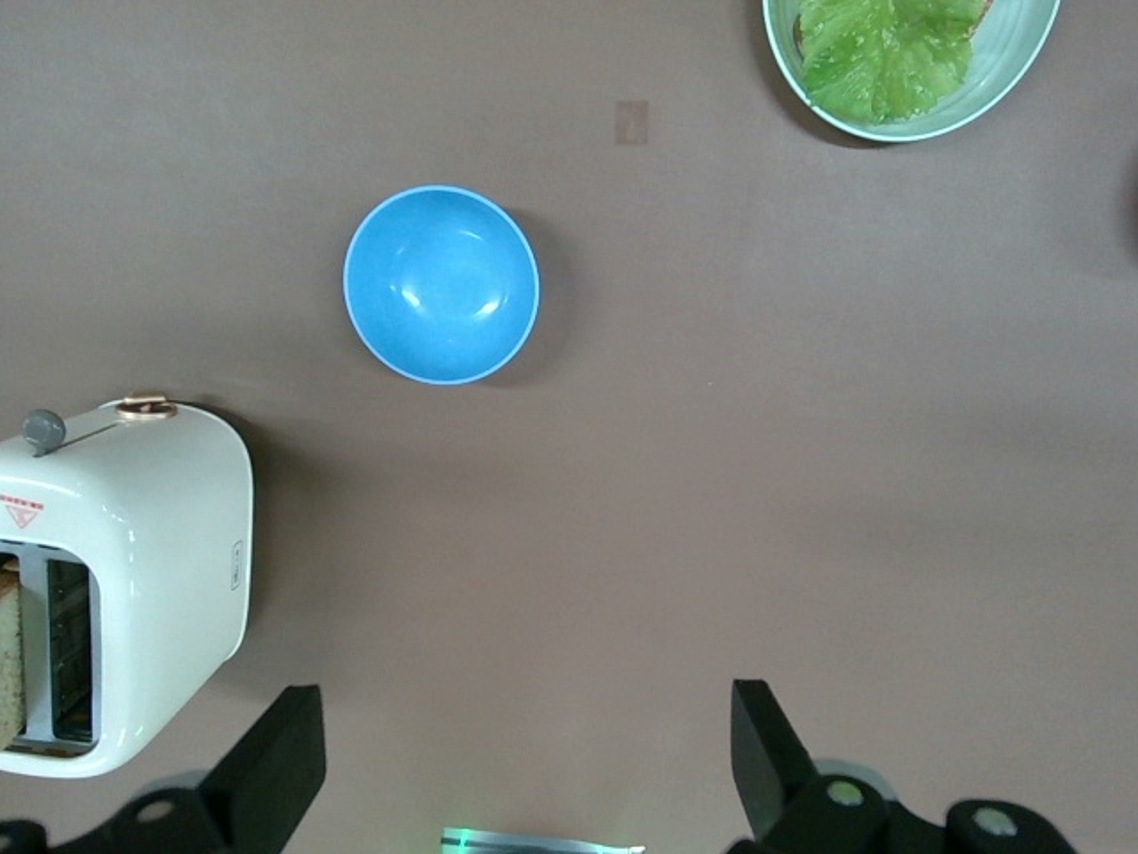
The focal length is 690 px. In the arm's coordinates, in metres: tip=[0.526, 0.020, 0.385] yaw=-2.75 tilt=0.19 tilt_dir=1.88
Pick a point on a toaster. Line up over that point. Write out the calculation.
Toaster: at (125, 497)
Where the gripper would land: (569, 376)
Gap right in the image ≈ -0.266 m
Gap up in the image ≈ -0.041 m
Image right, in the arm's axes = (cos(yaw), sin(yaw)) = (cos(-2.75), sin(-2.75)) = (-0.924, -0.382)
Image up, in the arm's axes = (-sin(yaw), cos(yaw)) = (0.382, -0.924)
Move = gap right × image right + gap up × image up = -0.266 × (-0.924, -0.382) + (-0.041) × (0.382, -0.924) = (0.230, 0.139) m
Target = tip + move = (0.526, 0.020) + (0.230, 0.139) = (0.756, 0.159) m
Length of the move = √(0.230² + 0.139²) = 0.269 m
Lined up already (within 0.02 m)? 0.269 ≥ 0.02, so no
